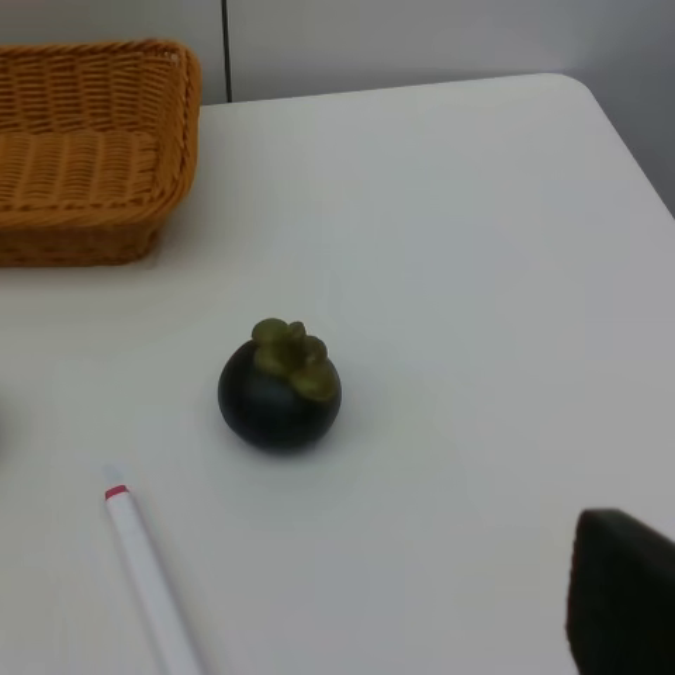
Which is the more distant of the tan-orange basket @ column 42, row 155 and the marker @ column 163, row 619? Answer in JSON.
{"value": "tan-orange basket"}
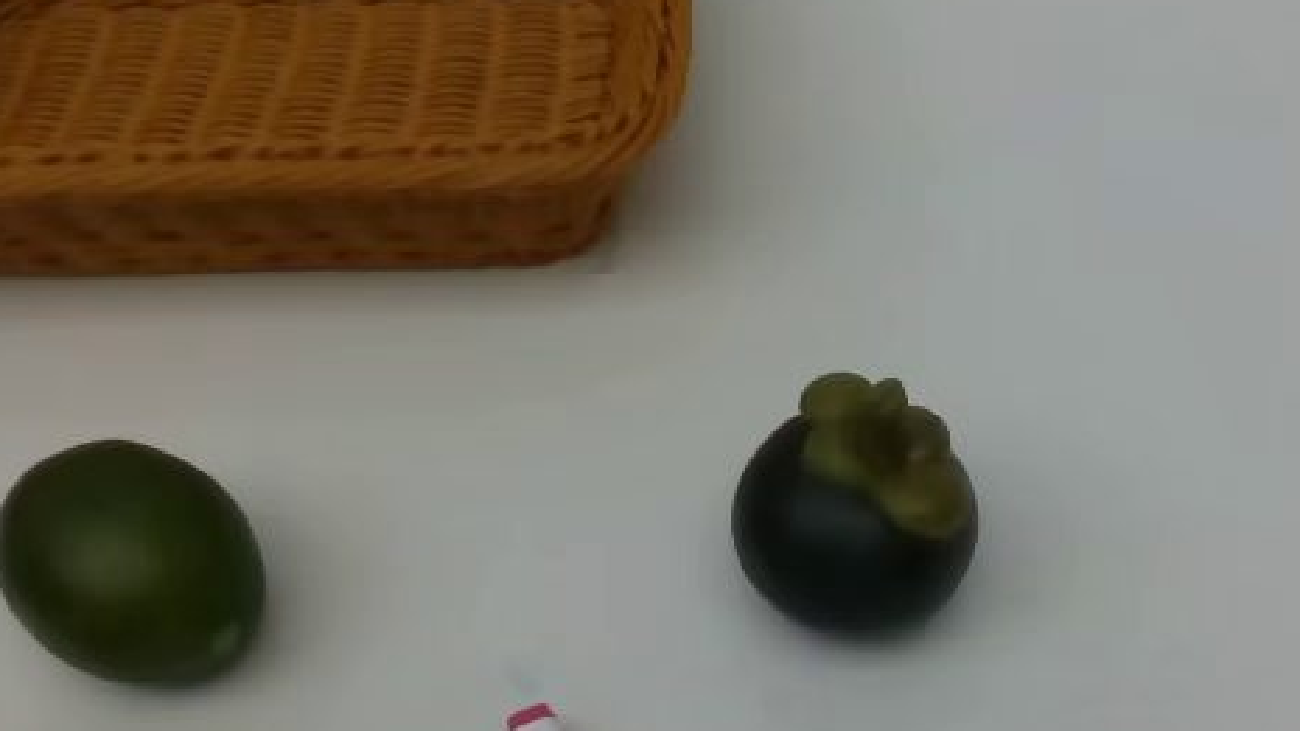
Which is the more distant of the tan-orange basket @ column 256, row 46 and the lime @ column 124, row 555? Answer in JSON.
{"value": "tan-orange basket"}
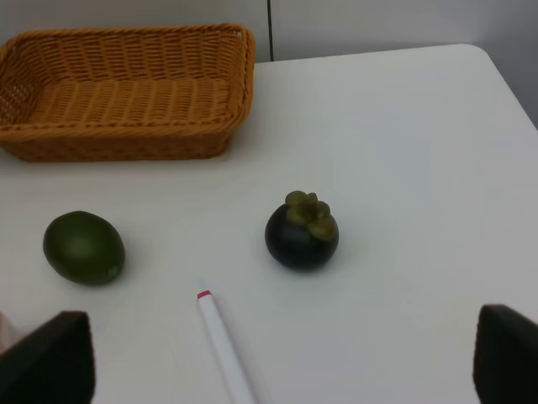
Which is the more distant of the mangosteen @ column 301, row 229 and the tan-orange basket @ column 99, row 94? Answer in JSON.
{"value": "tan-orange basket"}
